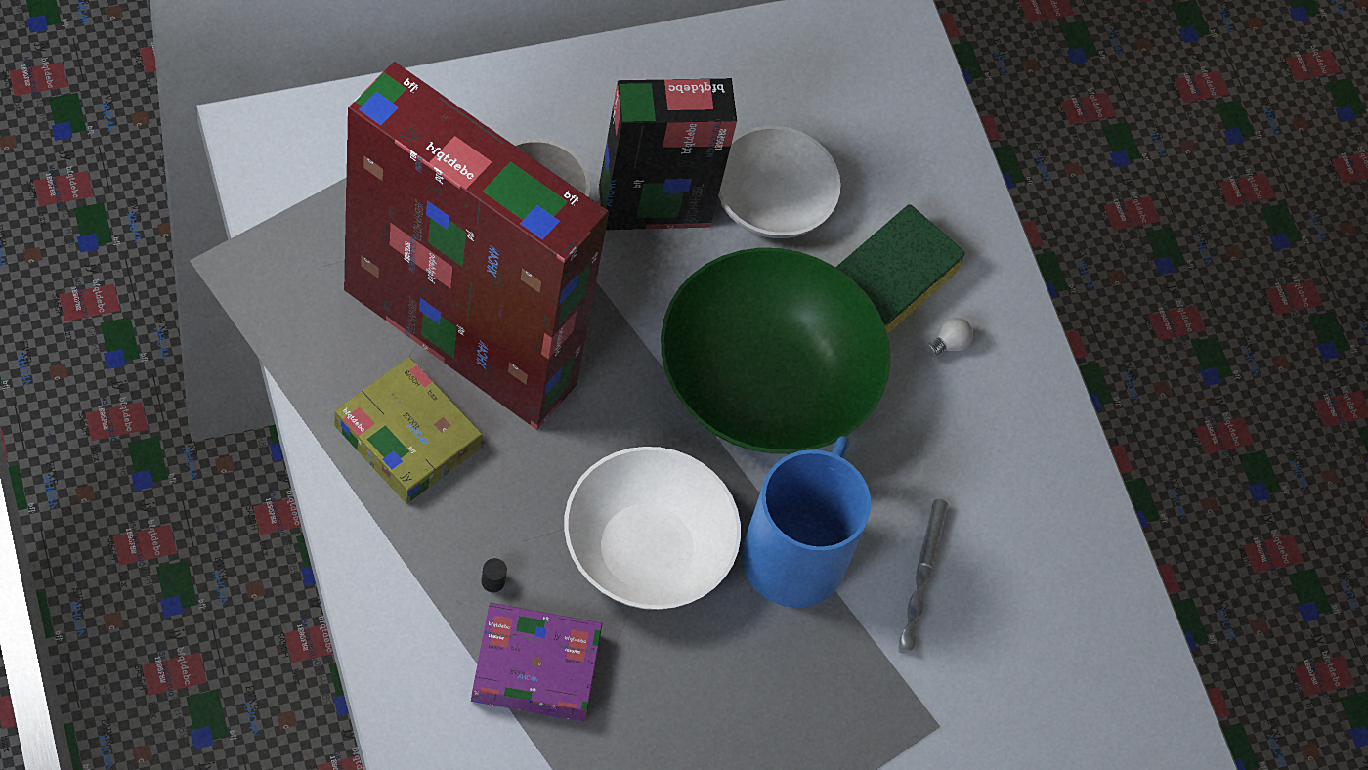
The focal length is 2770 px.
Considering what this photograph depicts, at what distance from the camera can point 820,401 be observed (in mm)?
2169

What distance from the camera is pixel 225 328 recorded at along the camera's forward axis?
2.86 metres

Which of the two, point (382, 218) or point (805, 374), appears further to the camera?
point (805, 374)

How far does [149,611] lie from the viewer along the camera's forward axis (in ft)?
9.74

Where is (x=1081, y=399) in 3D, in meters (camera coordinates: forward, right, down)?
(2.204, 0.316, 0.011)

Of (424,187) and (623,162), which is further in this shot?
(623,162)

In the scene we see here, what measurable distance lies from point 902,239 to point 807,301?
0.314 ft

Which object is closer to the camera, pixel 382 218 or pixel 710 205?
pixel 382 218

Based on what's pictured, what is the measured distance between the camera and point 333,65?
8.154ft

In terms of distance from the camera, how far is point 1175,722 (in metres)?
2.09

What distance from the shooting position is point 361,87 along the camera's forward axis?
2.26 metres

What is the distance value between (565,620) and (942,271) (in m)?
0.43

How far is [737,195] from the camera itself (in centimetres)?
224.7

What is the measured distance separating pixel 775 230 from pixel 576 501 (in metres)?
0.31

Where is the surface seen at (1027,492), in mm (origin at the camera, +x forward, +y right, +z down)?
(2160, 268, 84)

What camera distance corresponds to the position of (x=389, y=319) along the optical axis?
2154 mm

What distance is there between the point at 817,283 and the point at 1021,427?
0.647ft

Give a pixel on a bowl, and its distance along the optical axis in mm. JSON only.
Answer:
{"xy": [775, 350], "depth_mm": 2187}
